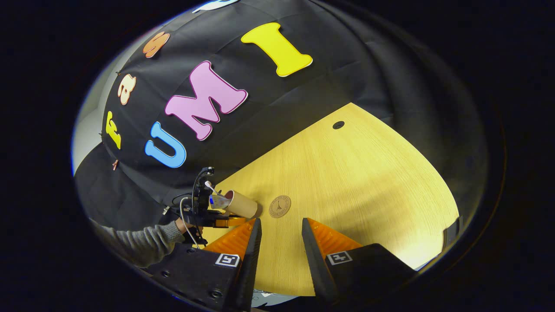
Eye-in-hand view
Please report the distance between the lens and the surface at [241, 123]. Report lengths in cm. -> 61.6 cm or so.
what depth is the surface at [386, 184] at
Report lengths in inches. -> About 9.4 in.
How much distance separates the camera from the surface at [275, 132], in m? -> Close to 0.672 m.
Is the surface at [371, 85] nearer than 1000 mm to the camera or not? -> Yes.
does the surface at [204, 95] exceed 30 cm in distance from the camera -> Yes.
